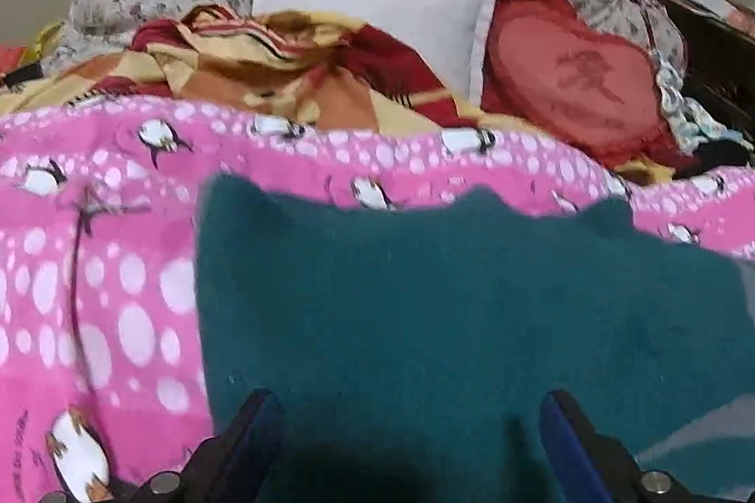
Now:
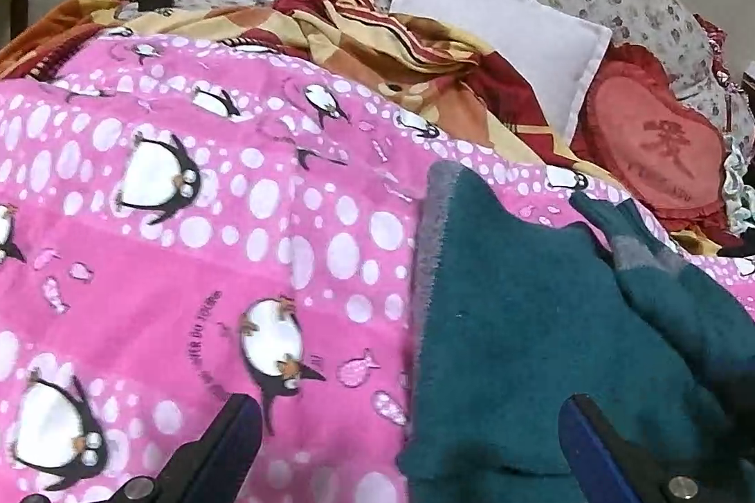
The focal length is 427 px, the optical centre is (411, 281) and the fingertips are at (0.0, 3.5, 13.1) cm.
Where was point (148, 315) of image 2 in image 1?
out of view
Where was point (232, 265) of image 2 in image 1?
[32, 376]
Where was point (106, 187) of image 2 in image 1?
out of view
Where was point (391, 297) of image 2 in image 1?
[198, 369]
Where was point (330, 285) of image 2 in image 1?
[133, 373]
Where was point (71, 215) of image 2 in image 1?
out of view
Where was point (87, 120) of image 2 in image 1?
out of view
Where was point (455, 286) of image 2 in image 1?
[223, 341]
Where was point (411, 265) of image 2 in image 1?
[198, 324]
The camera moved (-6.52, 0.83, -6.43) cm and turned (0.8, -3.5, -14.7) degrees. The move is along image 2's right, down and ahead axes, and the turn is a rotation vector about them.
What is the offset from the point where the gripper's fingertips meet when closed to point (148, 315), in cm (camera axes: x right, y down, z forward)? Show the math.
Match in image 1: out of view, so can't triangulate
Depth by eye ≈ 16.7 cm
Right of the camera ≈ -11.9 cm
Down from the camera ≈ 1.5 cm
From the fingertips = (right, down, depth) − fingertips = (-11.9, 1.5, 16.7) − (0.0, 3.5, 13.1) = (-11.9, -2.0, 3.6) cm
Between the fingers? no
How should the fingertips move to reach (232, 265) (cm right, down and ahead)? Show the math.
Match in image 1: (32, 376)
Lens distortion: too large to triangulate
Depth by eye ≈ 19.0 cm
Right of the camera ≈ -8.5 cm
Down from the camera ≈ -0.8 cm
From the fingertips = (right, down, depth) − fingertips = (-8.5, -0.8, 19.0) − (0.0, 3.5, 13.1) = (-8.5, -4.3, 5.9) cm
Between the fingers? no
